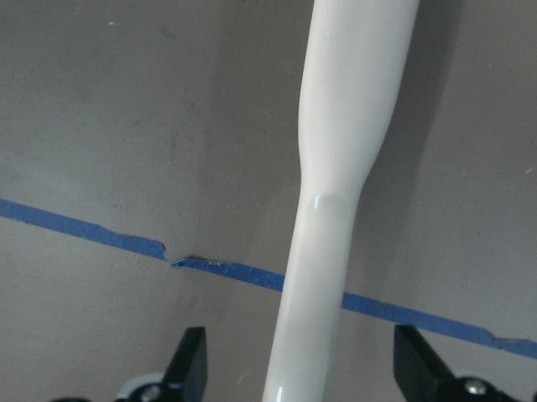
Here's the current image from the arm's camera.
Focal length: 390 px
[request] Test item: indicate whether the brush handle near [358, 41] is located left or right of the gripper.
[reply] right
